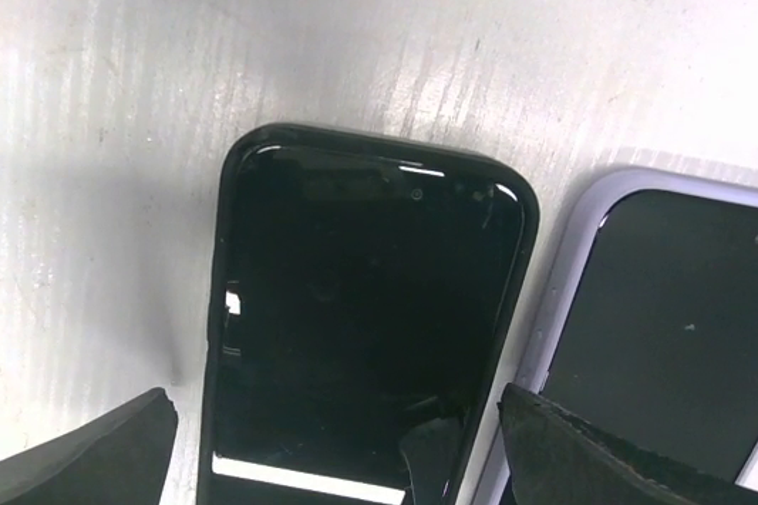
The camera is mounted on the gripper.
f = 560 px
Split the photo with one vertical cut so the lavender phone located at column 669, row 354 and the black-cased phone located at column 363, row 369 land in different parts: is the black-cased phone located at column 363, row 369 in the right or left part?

left

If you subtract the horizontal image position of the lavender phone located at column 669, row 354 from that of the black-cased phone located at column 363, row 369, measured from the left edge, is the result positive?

no

